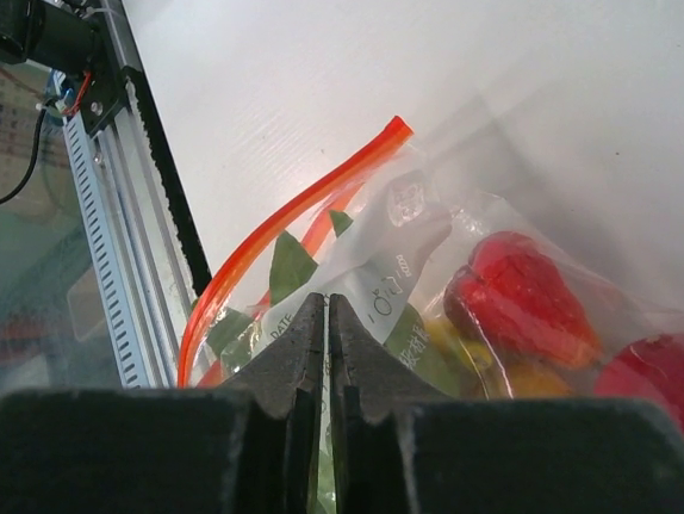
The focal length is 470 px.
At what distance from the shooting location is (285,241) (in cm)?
22.9

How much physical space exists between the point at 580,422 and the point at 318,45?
1.195 feet

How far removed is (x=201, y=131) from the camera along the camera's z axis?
16.33 inches

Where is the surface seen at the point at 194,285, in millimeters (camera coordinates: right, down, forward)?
(-128, 25, 403)

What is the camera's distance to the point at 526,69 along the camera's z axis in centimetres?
27.0

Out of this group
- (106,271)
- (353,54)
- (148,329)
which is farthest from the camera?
(106,271)

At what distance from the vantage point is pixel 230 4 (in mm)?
409

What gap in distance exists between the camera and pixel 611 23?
248 millimetres

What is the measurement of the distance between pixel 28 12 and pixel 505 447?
1.859 ft

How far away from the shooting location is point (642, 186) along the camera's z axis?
236mm

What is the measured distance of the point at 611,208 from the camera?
0.24 meters

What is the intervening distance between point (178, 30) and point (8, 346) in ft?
1.52

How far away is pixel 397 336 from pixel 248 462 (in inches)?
7.18

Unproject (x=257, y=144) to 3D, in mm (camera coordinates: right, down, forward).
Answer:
(-69, -91, 377)

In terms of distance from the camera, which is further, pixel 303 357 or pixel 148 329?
pixel 148 329

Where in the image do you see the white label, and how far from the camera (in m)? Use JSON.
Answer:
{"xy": [404, 268], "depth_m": 0.238}

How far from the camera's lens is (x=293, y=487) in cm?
5.8

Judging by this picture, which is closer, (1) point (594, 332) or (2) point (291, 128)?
(1) point (594, 332)
